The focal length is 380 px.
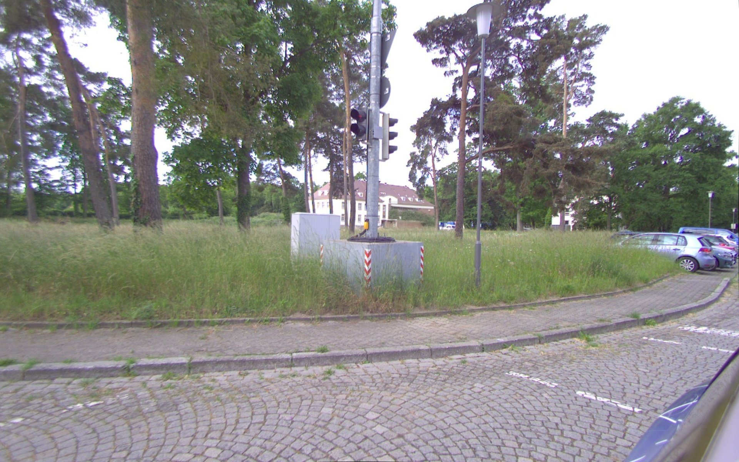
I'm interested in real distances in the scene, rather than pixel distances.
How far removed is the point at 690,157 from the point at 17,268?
95.6 metres

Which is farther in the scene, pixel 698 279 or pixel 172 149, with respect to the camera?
pixel 172 149

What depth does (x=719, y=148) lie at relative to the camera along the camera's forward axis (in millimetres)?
71482

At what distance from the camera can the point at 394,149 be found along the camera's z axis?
25.0 ft

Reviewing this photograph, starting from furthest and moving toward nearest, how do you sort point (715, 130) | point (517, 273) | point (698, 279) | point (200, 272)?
point (715, 130) > point (698, 279) > point (517, 273) > point (200, 272)

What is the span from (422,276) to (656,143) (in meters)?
94.9

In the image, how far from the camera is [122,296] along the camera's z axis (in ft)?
18.4

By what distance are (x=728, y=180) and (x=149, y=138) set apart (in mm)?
89200

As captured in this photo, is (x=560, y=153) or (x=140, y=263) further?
(x=560, y=153)

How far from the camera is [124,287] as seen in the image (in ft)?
18.7

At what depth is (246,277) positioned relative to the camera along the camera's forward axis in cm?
628

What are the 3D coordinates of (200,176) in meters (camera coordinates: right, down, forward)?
(-6.98, -2.05, 16.24)

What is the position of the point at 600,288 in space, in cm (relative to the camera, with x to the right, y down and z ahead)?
(520, 131, 842)

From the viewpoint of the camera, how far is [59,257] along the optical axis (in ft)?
19.1

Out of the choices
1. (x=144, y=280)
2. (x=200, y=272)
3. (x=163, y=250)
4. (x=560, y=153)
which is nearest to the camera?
(x=144, y=280)

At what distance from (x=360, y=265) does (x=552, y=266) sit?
5.11 metres

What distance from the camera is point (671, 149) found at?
6893 cm

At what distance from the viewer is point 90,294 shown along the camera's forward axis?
5.69 meters

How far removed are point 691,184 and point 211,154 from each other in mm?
81625

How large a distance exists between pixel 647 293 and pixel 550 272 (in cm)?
224

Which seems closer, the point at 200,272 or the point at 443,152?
the point at 200,272

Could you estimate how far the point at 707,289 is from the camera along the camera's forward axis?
941 cm

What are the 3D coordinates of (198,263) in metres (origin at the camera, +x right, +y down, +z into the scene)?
(-2.65, 0.57, 6.11)
